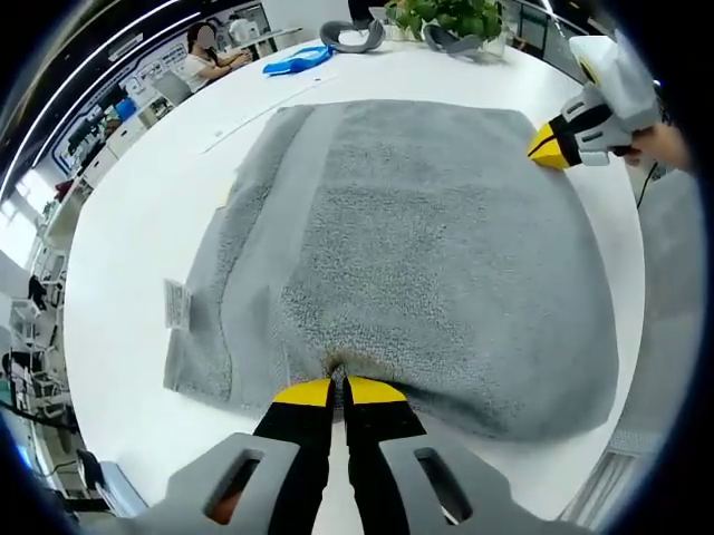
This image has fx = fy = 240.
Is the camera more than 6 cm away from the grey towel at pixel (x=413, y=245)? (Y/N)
Y
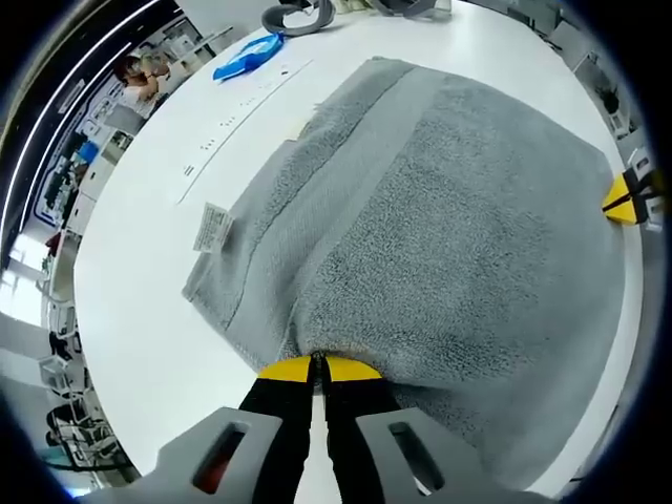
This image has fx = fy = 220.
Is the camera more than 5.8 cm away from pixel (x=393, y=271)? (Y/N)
Y
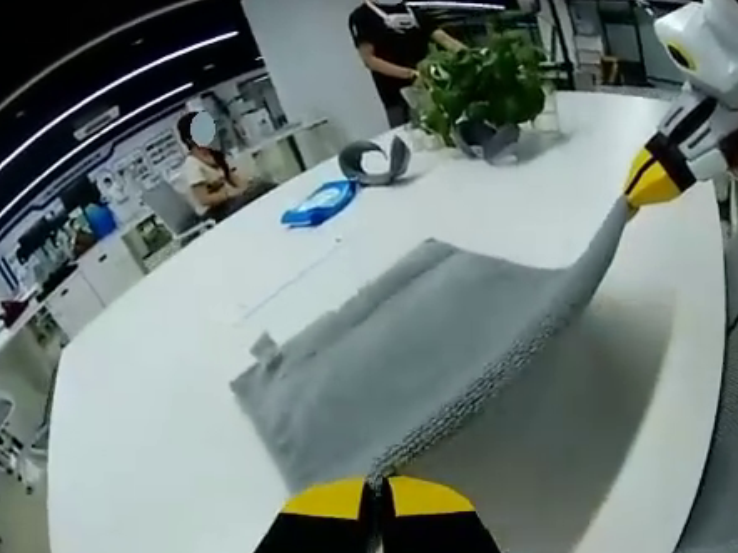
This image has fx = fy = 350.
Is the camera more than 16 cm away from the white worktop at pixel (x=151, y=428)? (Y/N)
Y
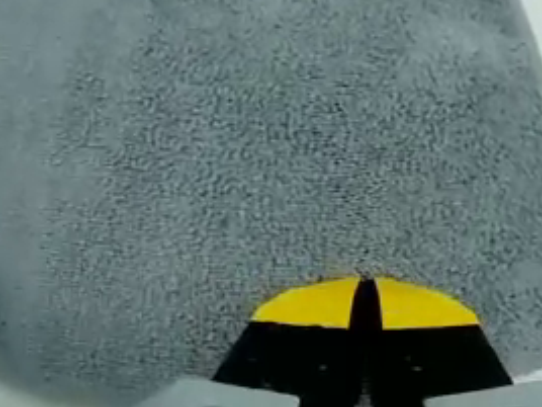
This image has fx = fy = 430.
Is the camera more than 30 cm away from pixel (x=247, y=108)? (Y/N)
N
